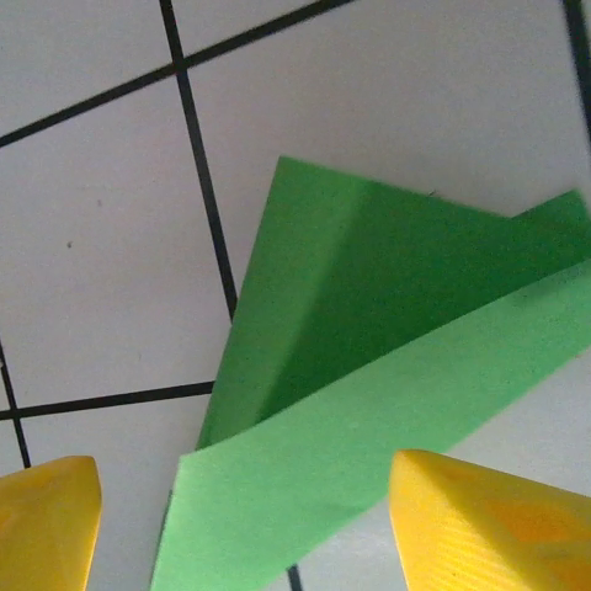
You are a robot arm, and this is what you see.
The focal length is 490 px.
The hand-frame displacement from the fingertips to the green paper at <402, 313> is 4.4 centimeters to the right, 1.1 centimeters up and 4.8 centimeters forward.
